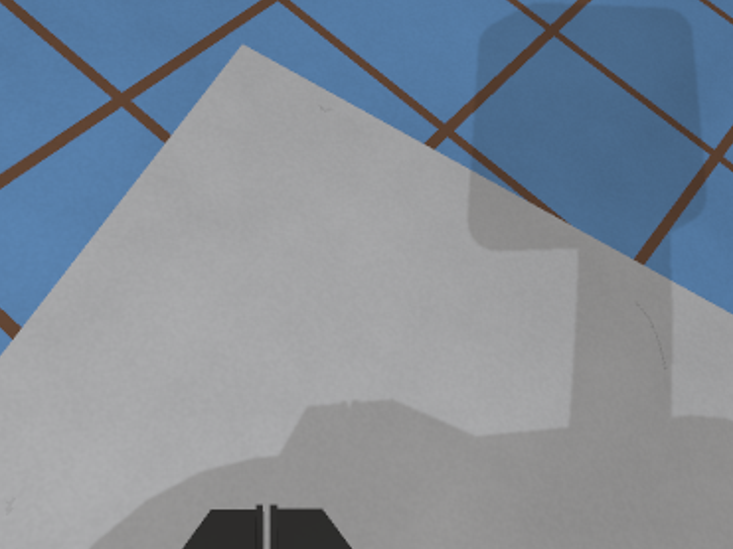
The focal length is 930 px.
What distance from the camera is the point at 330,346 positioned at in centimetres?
14.7

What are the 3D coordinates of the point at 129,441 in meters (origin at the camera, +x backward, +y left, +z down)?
(-0.128, 0.033, 0.023)

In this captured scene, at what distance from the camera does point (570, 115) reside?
193 millimetres

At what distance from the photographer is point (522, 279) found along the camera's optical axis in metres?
0.166

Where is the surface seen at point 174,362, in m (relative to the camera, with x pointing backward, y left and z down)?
(-0.137, 0.028, 0.013)

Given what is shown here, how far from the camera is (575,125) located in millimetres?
192

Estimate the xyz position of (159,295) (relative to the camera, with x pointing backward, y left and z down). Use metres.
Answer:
(-0.142, 0.032, 0.003)

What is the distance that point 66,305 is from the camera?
0.136m

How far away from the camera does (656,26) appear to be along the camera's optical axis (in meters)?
0.217

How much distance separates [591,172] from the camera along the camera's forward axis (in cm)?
18.6

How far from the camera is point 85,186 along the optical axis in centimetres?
14.8

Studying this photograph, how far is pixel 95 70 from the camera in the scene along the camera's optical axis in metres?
0.161
